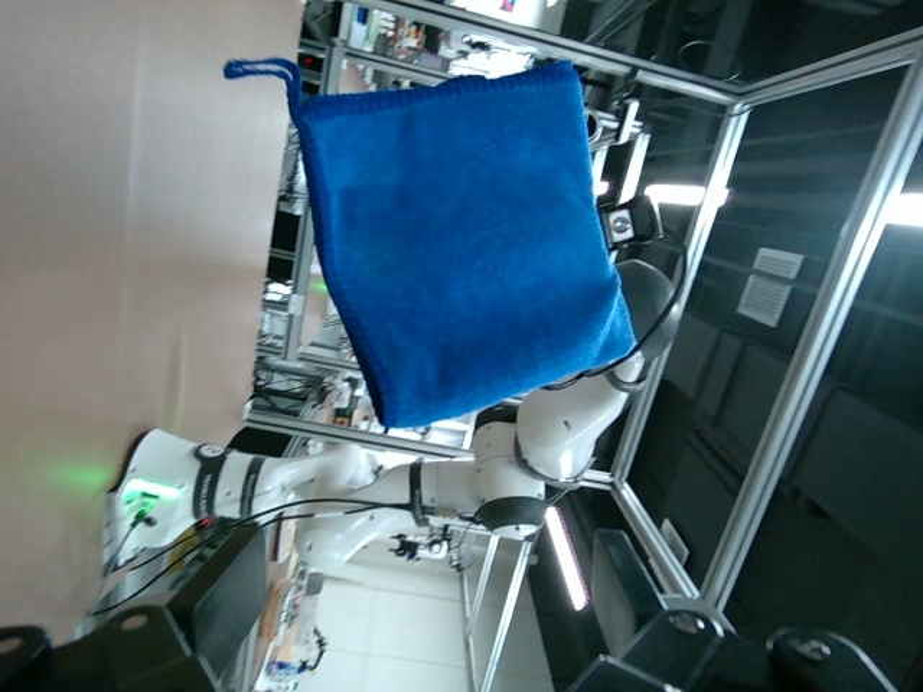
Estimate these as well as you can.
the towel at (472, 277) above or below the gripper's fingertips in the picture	above
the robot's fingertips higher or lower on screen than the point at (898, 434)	lower
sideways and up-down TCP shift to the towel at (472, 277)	0.5 inches to the right / 3.4 inches up
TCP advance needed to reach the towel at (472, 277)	2.5 inches
